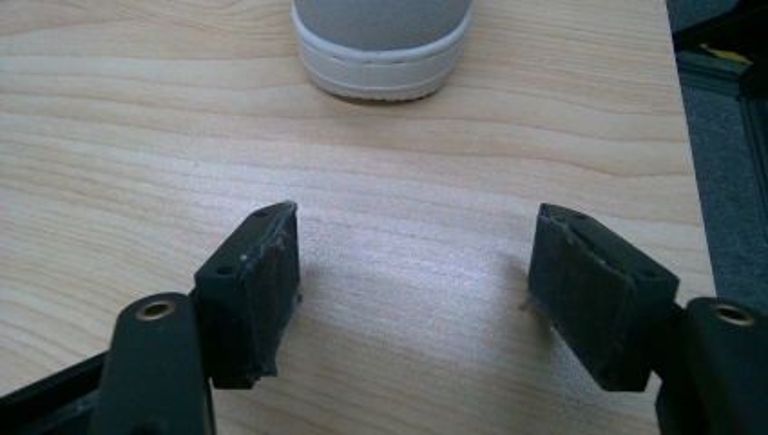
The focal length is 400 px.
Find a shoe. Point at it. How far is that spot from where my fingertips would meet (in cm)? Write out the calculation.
Where the fingertips would meet: pixel (414, 240), depth ~ 11.2 cm
Shoe: pixel (379, 46), depth ~ 11.6 cm
Forward = object depth - fingertip depth = 11.6 - 11.2 = 0.4 cm
Right of the fingertips ~ -1.0 cm
Down from the fingertips ~ -5.7 cm
Distance = sqrt(forward**2 + right**2 + down**2) = sqrt(0.4**2 + (-1.0)**2 + (-5.7)**2) = 5.8 cm
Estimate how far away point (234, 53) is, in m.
0.150
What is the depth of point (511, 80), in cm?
14.4
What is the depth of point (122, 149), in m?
0.128
